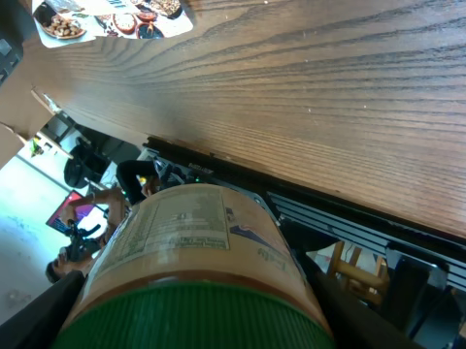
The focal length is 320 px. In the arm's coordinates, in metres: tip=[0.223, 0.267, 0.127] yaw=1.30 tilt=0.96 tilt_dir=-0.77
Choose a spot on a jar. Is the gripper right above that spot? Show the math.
Jar: pixel (189, 241)
Going straight down, the gripper lands at: (388, 6)
Offset right in the image ≈ -0.009 m
Offset up in the image ≈ 0.025 m (as if seen from straight overhead; perspective puts the point's pixel below the landing spot)
Image right, in the arm's axes = (cos(yaw), sin(yaw)) = (cos(1.30), sin(1.30)) = (0.267, 0.964)
Image up, in the arm's axes = (-sin(yaw), cos(yaw)) = (-0.964, 0.267)
Move = offset right × image right + offset up × image up = -0.009 × (0.267, 0.964) + 0.025 × (-0.964, 0.267) = (-0.027, -0.002) m
Target = tip + move = (0.223, 0.267) + (-0.027, -0.002) = (0.196, 0.265) m
Distance to move = √((-0.027)² + (-0.002)²) = 0.027 m
Lined up (within 0.02 m)? 0.027 ≥ 0.02, so no
